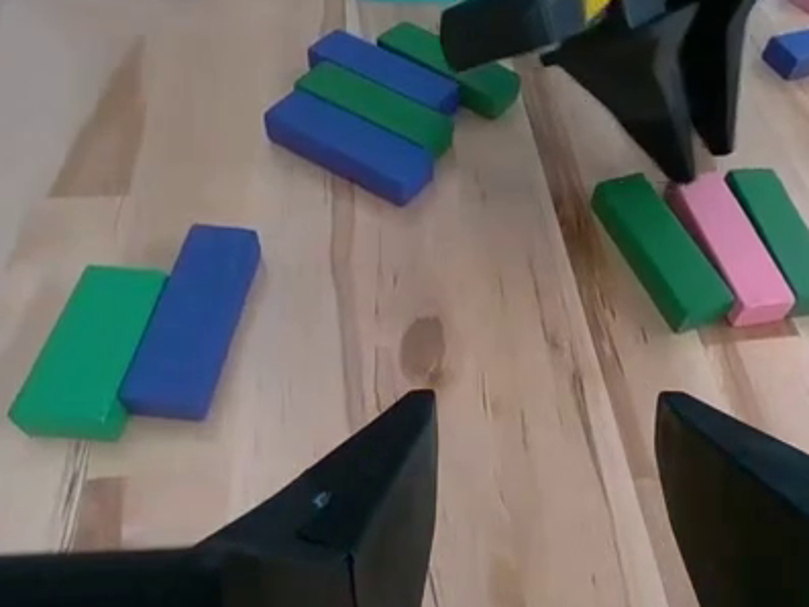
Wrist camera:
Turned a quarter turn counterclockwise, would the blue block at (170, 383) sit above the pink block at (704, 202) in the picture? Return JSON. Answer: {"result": "no"}
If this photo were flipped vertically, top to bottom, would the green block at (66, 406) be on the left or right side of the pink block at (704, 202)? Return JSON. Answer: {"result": "left"}
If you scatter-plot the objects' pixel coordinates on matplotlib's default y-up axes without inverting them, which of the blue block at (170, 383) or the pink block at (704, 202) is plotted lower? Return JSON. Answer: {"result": "the pink block"}
